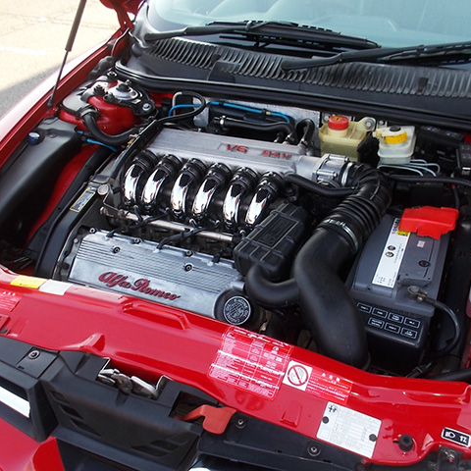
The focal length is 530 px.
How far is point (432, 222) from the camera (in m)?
1.149
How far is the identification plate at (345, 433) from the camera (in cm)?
79.9
